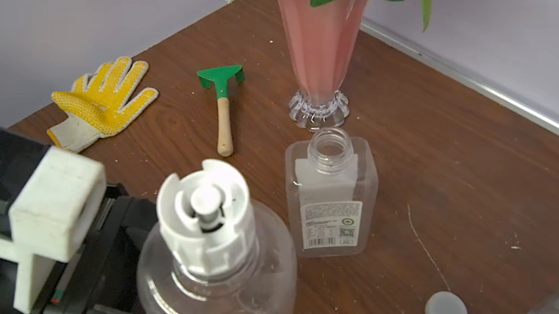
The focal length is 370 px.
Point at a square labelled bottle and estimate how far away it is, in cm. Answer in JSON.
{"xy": [332, 176], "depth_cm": 34.1}
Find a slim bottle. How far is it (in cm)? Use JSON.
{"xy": [217, 262], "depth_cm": 13.5}
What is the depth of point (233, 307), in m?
0.152
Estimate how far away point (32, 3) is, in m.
0.584
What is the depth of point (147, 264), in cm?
15.8
